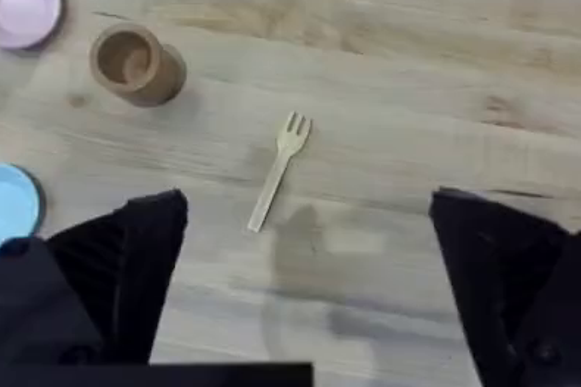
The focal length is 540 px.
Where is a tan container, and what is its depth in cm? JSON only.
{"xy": [137, 65], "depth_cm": 47.2}
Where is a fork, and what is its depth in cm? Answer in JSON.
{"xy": [293, 134], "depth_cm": 48.1}
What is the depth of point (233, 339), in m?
0.466
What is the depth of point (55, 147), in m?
0.486
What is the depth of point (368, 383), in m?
0.461
